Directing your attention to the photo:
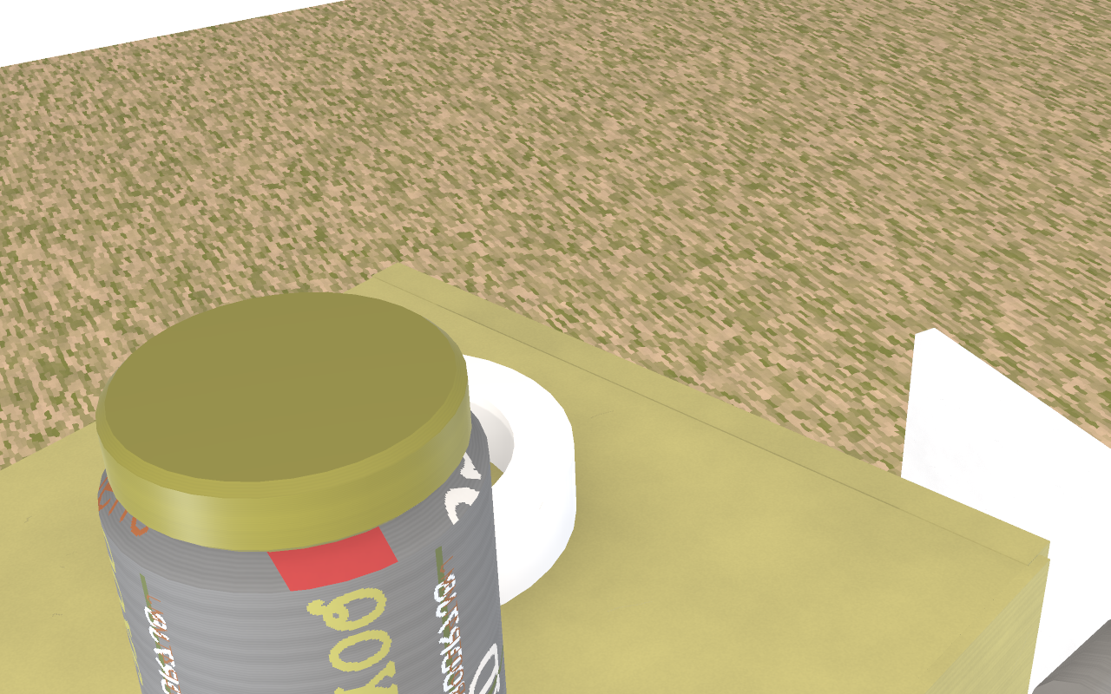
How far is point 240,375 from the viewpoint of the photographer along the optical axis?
0.287 metres

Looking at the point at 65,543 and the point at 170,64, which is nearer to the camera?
the point at 65,543

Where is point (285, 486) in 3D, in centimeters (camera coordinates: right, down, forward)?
(-4.5, 2.3, 25.8)

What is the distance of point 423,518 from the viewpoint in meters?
0.275

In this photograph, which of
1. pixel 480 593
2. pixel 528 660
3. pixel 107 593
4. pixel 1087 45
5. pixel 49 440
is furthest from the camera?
pixel 1087 45

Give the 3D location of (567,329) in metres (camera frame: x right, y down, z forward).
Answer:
(0.026, -0.039, 3.372)

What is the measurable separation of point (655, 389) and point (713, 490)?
5.9cm

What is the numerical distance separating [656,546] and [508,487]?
0.160 ft

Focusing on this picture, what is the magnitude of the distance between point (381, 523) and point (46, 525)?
0.798 ft

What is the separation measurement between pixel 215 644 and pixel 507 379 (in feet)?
0.746

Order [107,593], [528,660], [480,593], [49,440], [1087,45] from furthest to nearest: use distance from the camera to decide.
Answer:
[1087,45], [49,440], [107,593], [528,660], [480,593]

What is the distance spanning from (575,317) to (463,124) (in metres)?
1.129

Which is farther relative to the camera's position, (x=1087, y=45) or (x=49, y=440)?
(x=1087, y=45)

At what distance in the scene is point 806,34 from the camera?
4.855 metres

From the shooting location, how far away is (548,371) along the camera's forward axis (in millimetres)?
539

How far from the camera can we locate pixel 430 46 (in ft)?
16.022

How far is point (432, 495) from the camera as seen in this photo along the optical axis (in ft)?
0.914

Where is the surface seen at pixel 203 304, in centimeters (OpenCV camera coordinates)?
(-80.3, -9.8, 352.6)

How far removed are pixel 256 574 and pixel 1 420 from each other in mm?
3078

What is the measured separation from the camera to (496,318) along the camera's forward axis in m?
0.571

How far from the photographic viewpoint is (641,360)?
10.670 ft

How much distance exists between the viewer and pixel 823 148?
4122mm
